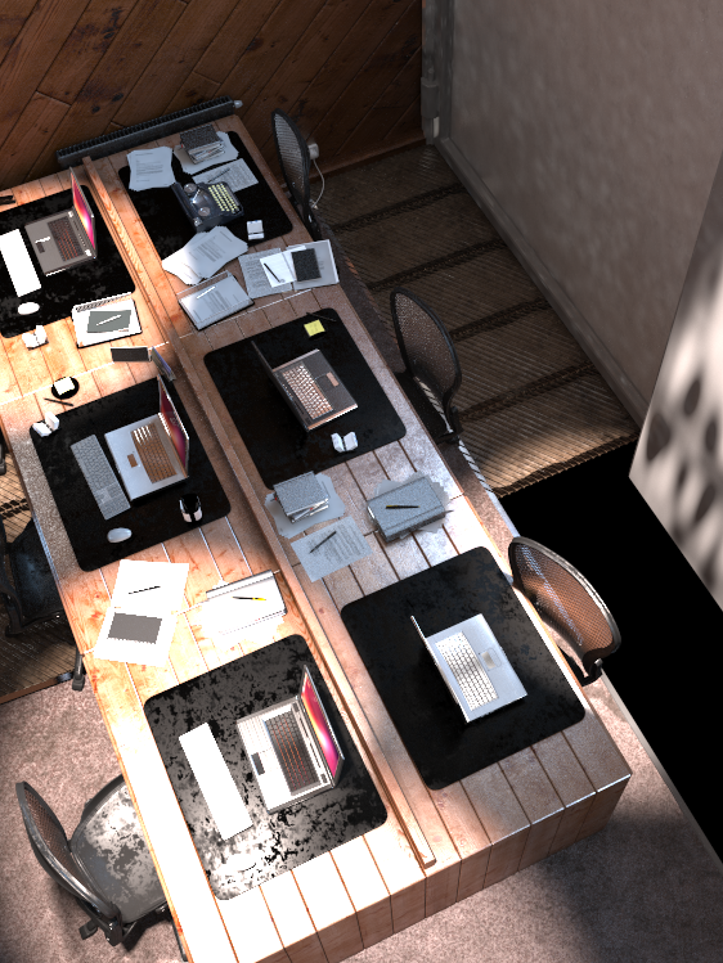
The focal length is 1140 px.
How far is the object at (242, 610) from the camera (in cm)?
465.3
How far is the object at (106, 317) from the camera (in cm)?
550.7
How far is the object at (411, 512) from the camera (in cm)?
490.2
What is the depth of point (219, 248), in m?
5.739
